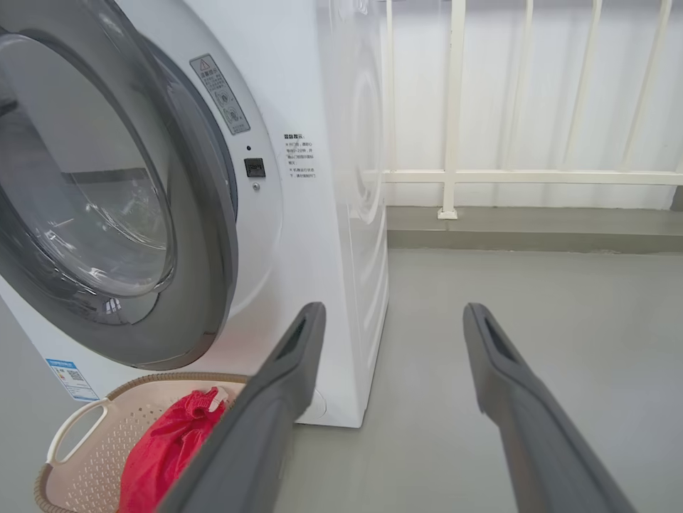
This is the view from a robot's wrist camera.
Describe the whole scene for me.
A white front-loading washing machine stands on the left with its round door open, and a light-coloured basket holding something red sits in front of it. Two dark grey gripper fingers reach in from the bottom of the view. Behind them is a plain grey floor, with a pale railing along a low ledge at the back.
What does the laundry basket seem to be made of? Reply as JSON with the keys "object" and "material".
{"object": "laundry basket", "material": "plastic"}
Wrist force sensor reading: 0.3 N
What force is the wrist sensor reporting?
It reports 0.3 N.
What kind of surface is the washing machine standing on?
It is standing on a smooth, plain grey floor.
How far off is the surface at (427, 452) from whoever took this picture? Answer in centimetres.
57.4 centimeters
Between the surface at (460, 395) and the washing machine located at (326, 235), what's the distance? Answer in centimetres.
46.7 centimeters
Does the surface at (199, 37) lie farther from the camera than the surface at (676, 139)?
nope
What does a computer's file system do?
It organises how files are stored, named and found on a storage drive.
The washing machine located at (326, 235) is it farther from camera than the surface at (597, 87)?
nope
